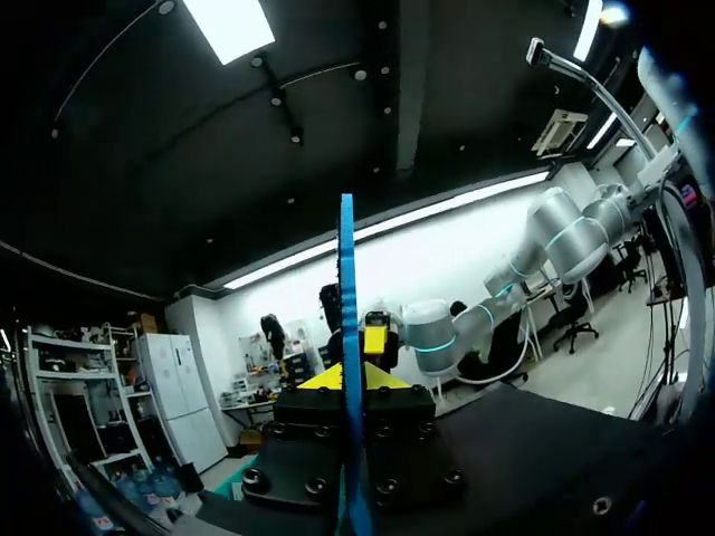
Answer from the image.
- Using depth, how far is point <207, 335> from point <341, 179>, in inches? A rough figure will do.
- 121 inches
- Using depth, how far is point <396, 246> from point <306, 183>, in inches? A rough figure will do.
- 62 inches
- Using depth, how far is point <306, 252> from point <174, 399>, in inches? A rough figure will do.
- 105 inches
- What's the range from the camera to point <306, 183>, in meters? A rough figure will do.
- 3.00 meters
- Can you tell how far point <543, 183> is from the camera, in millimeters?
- 3363 millimeters
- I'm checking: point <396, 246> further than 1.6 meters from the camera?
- yes
